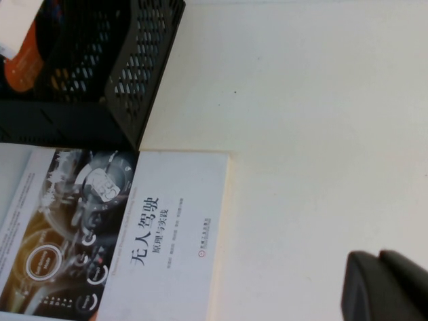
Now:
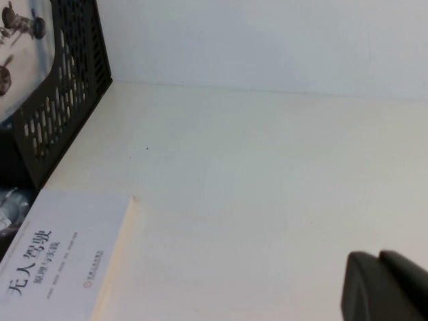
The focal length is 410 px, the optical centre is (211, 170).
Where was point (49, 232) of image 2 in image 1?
[157, 199]
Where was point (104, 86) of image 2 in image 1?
[179, 14]
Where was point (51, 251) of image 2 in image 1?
[162, 219]
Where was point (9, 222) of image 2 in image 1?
[118, 189]
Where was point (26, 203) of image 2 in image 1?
[129, 168]
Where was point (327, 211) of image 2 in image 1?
out of view
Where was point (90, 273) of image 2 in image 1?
[202, 242]
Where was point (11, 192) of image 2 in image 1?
[113, 156]
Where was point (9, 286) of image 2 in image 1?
[132, 256]
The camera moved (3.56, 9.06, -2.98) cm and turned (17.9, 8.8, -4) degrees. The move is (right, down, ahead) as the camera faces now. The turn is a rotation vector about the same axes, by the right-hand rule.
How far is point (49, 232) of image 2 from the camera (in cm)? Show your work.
Same point in image 1: (157, 199)
Lens distortion: small
With the camera's turn undone = (157, 199) rotated by (-17.9, -8.8, 4) degrees = (77, 332)
Disparity in y = 332 − 232 = 100 px
Pixels from centre = 332 − 170 = 162 px
Depth = (focal length × move down − pixels from centre × move ahead) / disparity = (410 × 9.06 − 162 × (-2.98)) / 100 = (3714.6 − (-482.76)) / 100 = 4197.36 / 100 = 42.0 cm
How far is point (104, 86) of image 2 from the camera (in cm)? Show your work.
Same point in image 1: (179, 14)
Lens distortion: small
With the camera's turn undone = (179, 14) rotated by (-17.9, -8.8, 4) degrees = (124, 143)
Disparity in y = 143 − 86 = 57 px
Pixels from centre = 143 − 170 = -27 px
Depth = (focal length × move down − pixels from centre × move ahead) / disparity = (410 × 9.06 − (-27) × (-2.98)) / 57 = (3714.6 − 80.46) / 57 = 3634.14 / 57 = 63.8 cm
